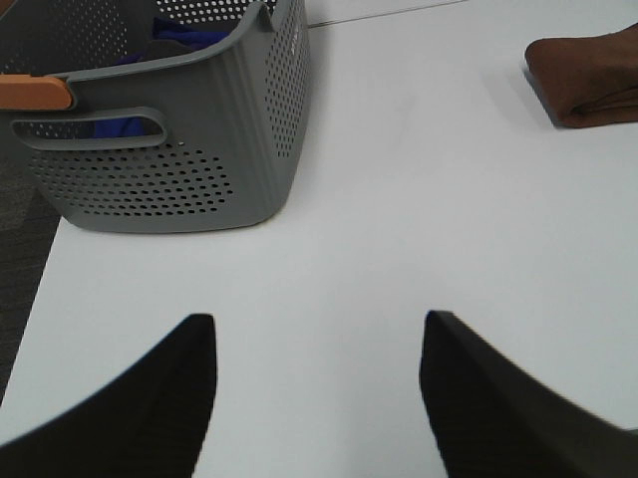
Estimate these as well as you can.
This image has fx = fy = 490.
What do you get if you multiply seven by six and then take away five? Seven times six is 42, and taking away five leaves 37.
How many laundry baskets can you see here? Just one
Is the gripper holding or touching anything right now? No, the gripper's dark fingers are open with nothing between them.
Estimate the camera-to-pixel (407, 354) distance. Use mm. Estimated at 377 millimeters.
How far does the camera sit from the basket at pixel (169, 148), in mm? About 383 millimeters.
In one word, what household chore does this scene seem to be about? Laundry
